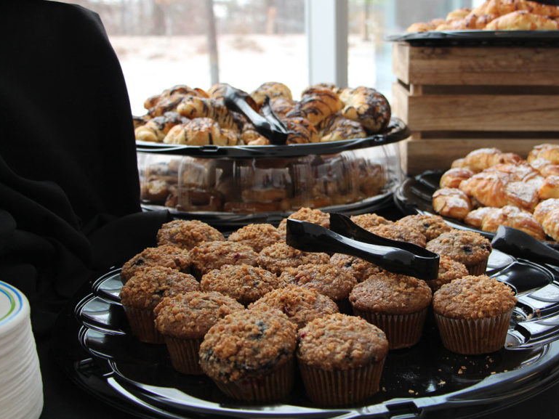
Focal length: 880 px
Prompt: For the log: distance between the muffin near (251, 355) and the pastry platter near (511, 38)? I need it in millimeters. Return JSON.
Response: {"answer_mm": 811}

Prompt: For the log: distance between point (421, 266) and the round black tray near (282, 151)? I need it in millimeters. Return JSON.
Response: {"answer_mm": 338}

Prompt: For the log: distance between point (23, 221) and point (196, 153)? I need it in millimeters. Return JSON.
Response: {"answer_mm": 257}

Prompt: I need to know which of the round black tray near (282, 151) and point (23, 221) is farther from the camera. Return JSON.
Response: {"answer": "round black tray near (282, 151)"}

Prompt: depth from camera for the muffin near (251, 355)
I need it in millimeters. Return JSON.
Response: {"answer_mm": 776}

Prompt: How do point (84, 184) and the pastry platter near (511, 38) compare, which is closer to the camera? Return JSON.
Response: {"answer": "point (84, 184)"}

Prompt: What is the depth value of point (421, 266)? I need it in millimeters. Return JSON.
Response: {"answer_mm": 857}

